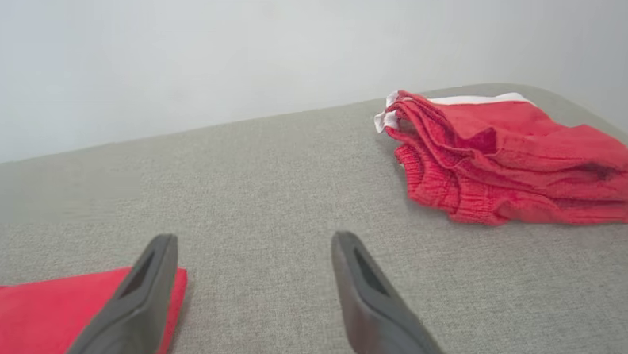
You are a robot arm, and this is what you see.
How far away from the viewer does pixel (x=384, y=238) sit?

The depth of pixel (x=384, y=238) is 27.2 cm.

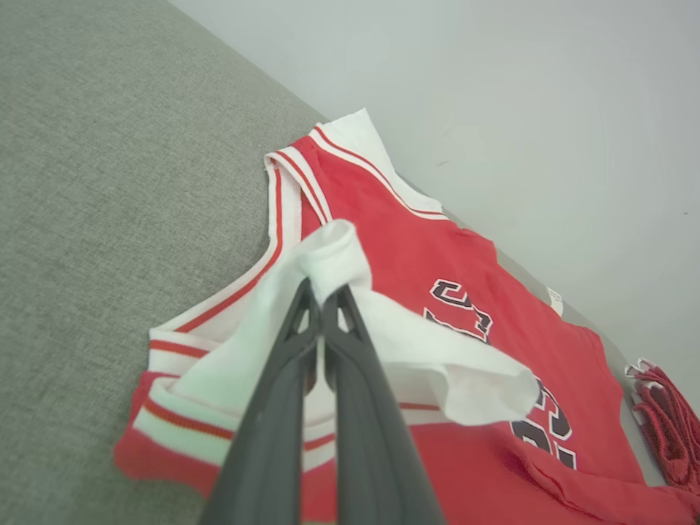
How far away from the viewer does pixel (x=672, y=130) sit?

The depth of pixel (x=672, y=130) is 54.9 cm.

